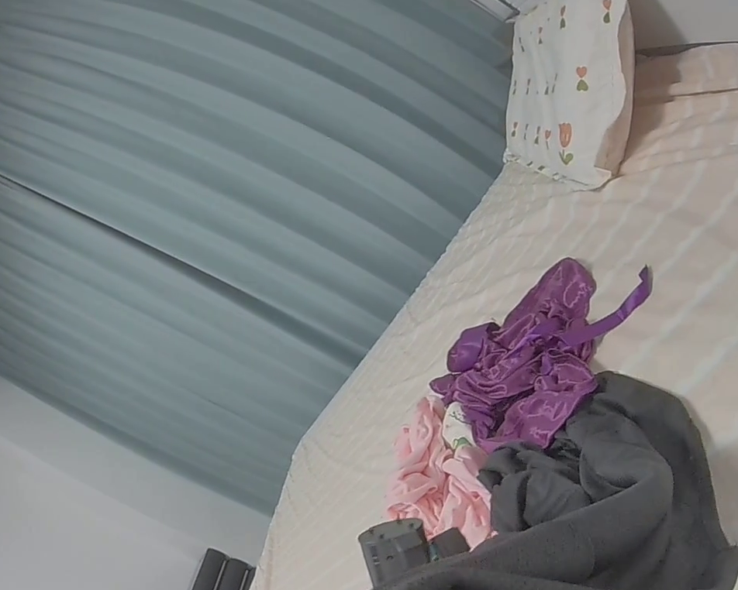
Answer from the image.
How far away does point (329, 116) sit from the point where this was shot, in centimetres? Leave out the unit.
159

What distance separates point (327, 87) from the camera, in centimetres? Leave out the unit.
155

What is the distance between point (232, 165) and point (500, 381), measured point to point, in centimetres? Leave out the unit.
155

